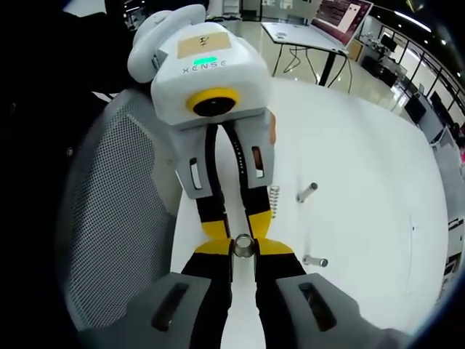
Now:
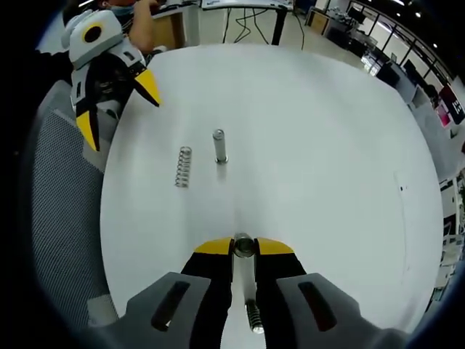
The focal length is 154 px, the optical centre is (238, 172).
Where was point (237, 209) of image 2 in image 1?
[310, 236]
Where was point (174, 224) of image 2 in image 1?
hidden
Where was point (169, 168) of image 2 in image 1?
hidden
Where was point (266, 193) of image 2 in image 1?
[328, 225]
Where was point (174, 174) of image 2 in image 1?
hidden
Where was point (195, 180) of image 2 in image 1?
[281, 213]
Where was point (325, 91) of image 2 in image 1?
[367, 141]
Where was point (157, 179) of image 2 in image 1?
hidden
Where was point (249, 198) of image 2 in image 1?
[318, 229]
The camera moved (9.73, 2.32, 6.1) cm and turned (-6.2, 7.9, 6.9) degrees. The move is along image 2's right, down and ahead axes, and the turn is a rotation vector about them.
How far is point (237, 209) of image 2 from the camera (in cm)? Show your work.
Match in image 1: (310, 236)
Lens distortion: too large to triangulate
Depth ≈ 17.8 cm
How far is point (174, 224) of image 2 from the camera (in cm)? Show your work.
Match in image 1: hidden, so can't triangulate
Depth ≈ 16.7 cm
